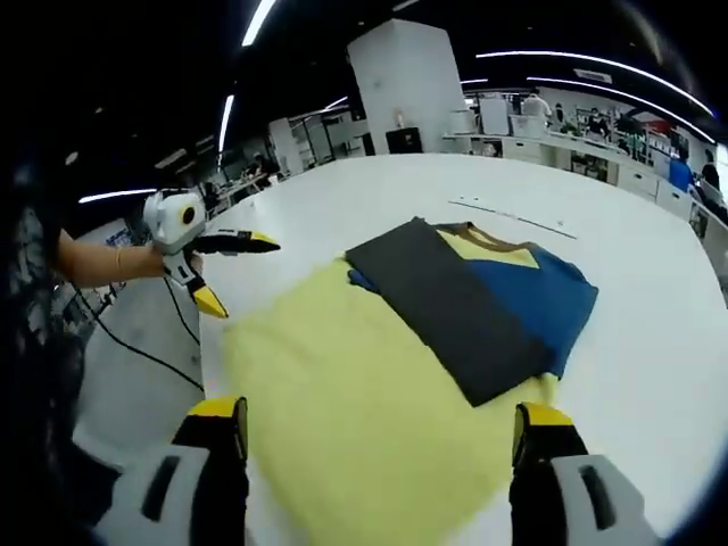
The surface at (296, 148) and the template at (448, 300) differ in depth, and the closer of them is the template at (448, 300).
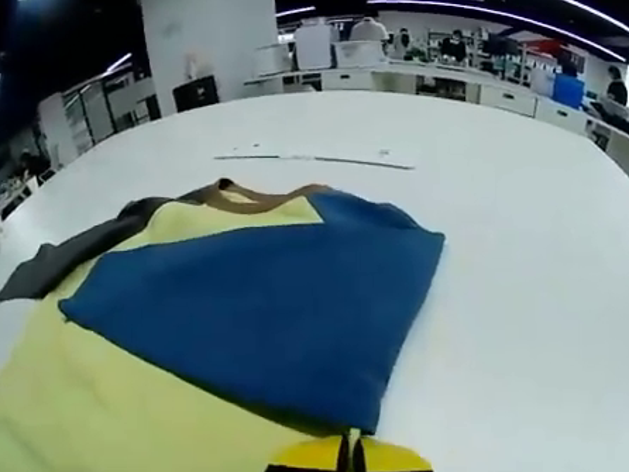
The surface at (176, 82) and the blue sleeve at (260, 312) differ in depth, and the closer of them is the blue sleeve at (260, 312).
